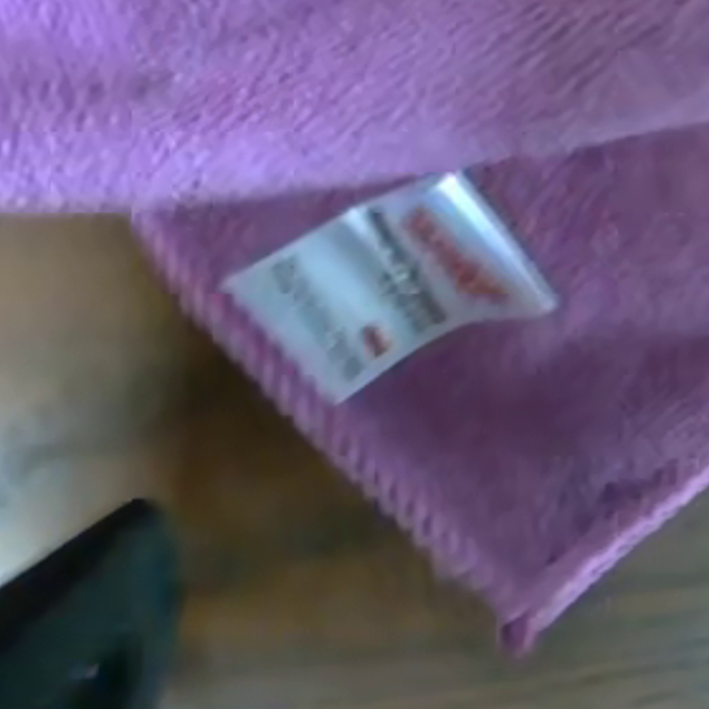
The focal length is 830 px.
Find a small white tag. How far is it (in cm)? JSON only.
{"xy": [414, 267], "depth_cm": 10.8}
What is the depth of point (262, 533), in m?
0.109
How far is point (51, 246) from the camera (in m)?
0.104
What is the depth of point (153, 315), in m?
0.107
